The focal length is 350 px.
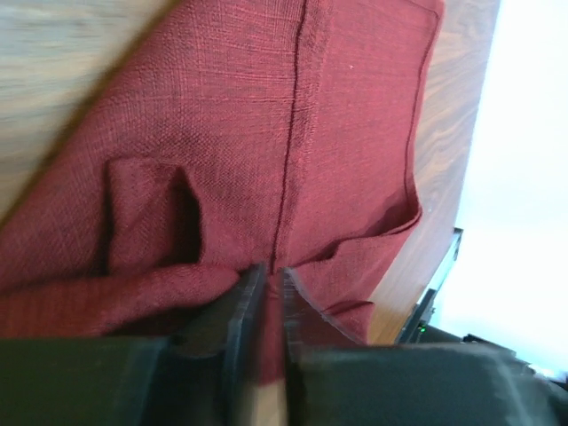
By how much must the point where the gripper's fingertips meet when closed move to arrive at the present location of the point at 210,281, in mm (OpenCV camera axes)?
(-18, -3, -35)

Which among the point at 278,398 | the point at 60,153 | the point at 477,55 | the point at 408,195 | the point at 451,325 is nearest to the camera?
the point at 60,153

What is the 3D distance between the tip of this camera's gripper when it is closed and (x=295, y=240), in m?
0.031

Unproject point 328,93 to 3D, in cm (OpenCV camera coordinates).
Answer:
(1.9, -5.9, 16.6)

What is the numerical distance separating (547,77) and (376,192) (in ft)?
1.632

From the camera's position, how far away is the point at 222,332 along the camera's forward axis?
0.261 feet

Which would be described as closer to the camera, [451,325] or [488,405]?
[488,405]

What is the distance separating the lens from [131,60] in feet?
0.295

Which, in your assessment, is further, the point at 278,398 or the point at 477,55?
the point at 477,55

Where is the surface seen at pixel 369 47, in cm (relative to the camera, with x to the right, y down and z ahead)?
(4.3, -9.1, 18.6)

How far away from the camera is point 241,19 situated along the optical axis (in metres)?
0.114

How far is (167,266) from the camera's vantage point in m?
0.112

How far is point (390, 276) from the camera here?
357mm

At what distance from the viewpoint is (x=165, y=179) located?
105 mm

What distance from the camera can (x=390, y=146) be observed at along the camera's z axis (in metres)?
0.246

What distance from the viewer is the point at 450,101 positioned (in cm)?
37.9

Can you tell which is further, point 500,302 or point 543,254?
point 500,302

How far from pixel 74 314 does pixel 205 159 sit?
0.059 m

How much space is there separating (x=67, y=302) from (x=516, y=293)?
2.676 feet

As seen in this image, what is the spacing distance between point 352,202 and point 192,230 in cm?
12.7

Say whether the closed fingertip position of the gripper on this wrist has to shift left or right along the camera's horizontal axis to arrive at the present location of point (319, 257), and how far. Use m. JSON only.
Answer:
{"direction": "right", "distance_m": 0.025}

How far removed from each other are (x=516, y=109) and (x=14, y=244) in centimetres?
69.9

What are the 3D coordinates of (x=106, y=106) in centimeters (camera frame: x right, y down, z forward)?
(-4.6, -2.8, 8.7)

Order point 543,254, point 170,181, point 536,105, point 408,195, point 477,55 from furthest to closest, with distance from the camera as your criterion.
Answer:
point 543,254, point 536,105, point 477,55, point 408,195, point 170,181

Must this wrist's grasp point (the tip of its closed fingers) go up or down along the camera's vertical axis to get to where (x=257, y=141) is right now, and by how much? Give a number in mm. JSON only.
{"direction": "up", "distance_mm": 53}

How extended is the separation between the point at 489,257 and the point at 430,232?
1.051ft

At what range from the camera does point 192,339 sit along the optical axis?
7.4 centimetres
